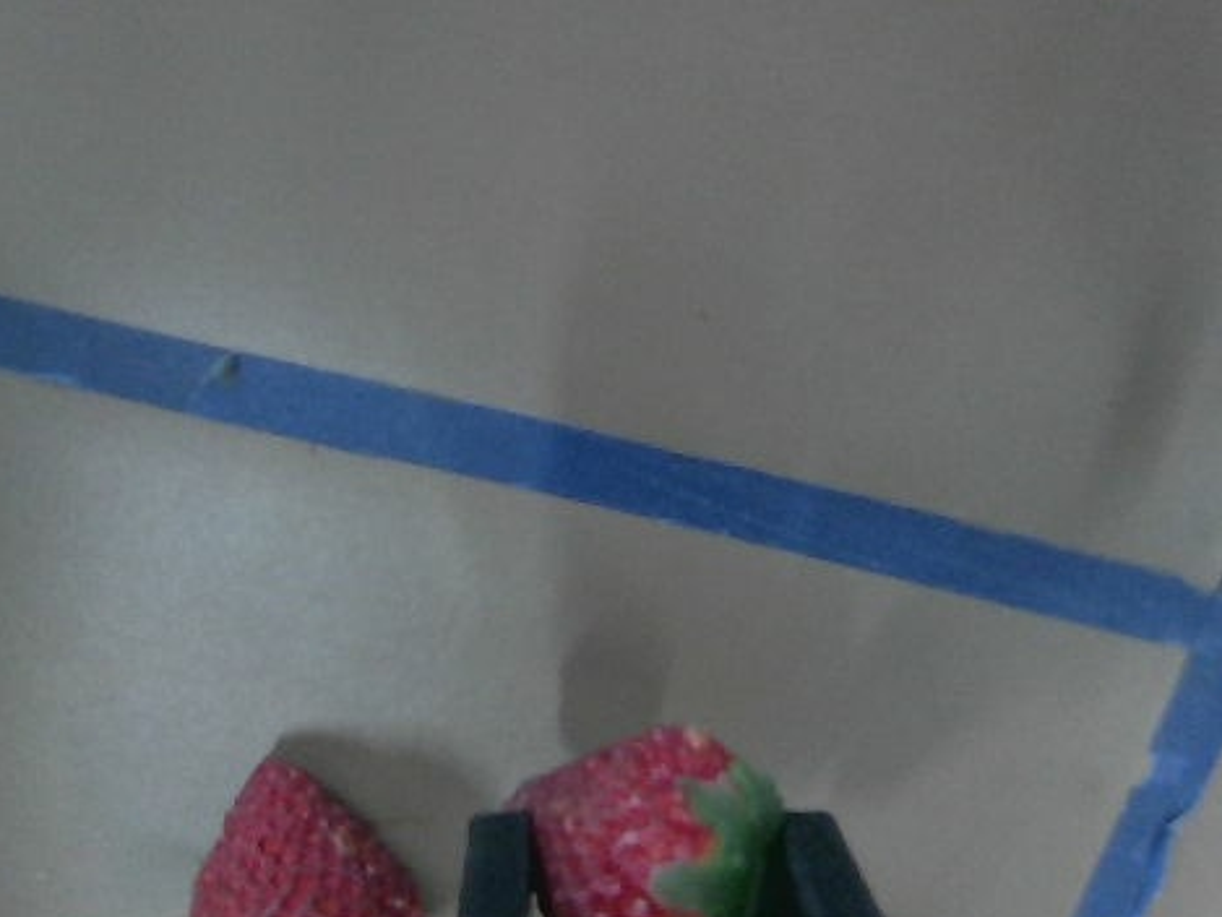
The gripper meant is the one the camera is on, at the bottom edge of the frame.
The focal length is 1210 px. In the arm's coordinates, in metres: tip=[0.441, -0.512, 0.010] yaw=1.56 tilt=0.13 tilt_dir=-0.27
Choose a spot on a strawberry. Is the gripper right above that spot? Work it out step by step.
Strawberry: pixel (652, 827)
Where the gripper would land: (653, 890)
Error right in the picture ≈ -0.001 m
Error up in the picture ≈ 0.020 m
Picture right, in the arm's axes = (cos(yaw), sin(yaw)) = (cos(1.56), sin(1.56)) = (0.011, 1.000)
Picture up, in the arm's axes = (-sin(yaw), cos(yaw)) = (-1.000, 0.011)
Move = error right × picture right + error up × picture up = -0.001 × (0.011, 1.000) + 0.020 × (-1.000, 0.011) = (-0.020, -0.001) m
Target = tip + move = (0.441, -0.512) + (-0.020, -0.001) = (0.421, -0.513) m
Distance to move = √((-0.020)² + (-0.001)²) = 0.02002 m
Lined up (within 0.02 m)? 0.02002 ≥ 0.02, so no
